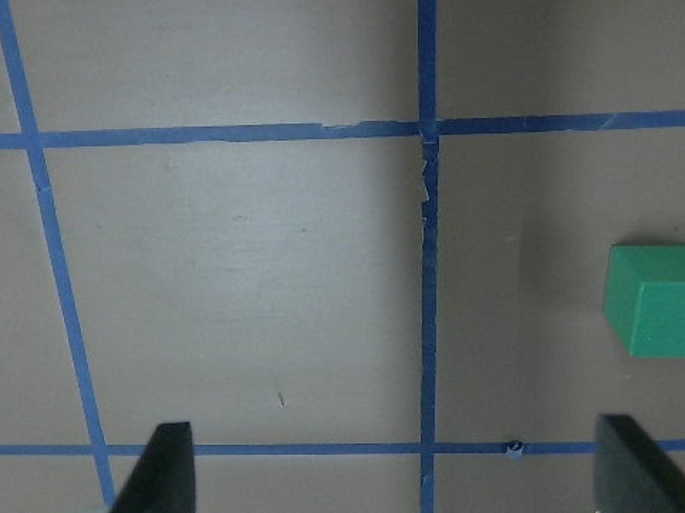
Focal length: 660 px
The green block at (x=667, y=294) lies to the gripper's right.
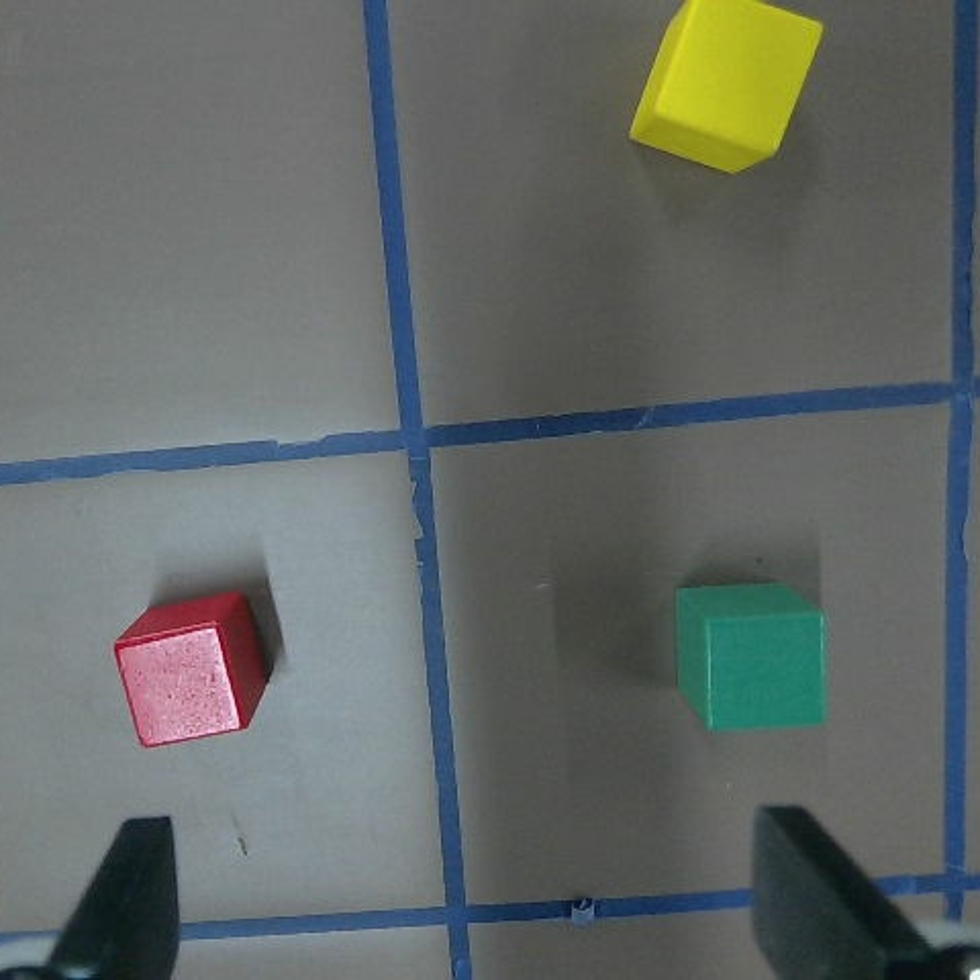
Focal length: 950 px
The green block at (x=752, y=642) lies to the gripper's right.
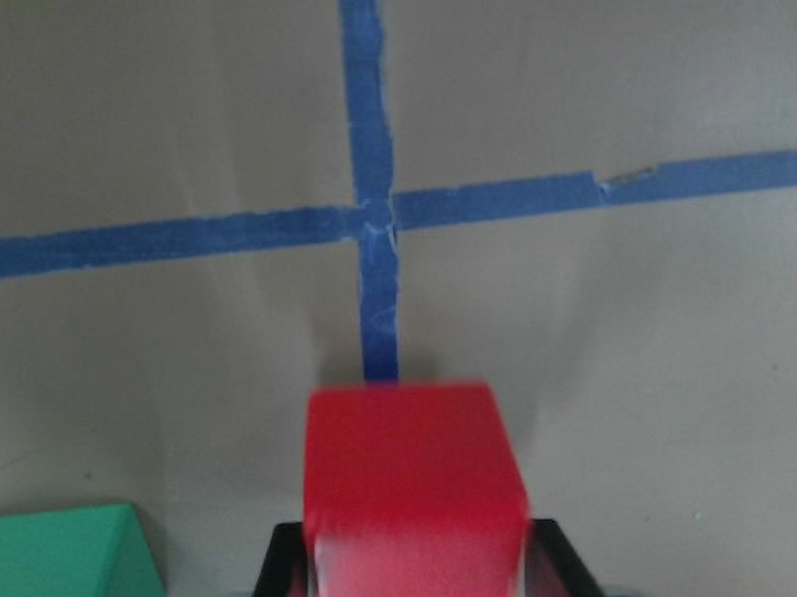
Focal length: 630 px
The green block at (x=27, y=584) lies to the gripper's left.
